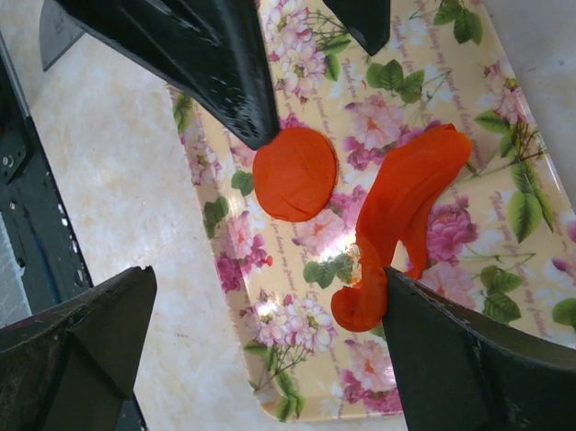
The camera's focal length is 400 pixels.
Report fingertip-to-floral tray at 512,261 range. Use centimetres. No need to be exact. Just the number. 14
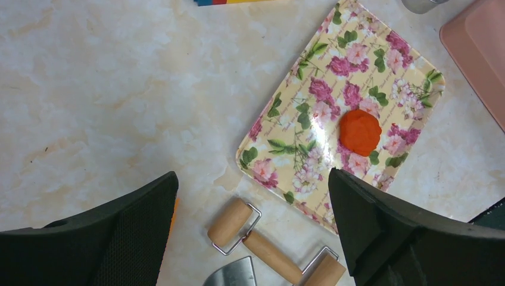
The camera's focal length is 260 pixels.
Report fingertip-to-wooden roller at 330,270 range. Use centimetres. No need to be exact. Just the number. 26
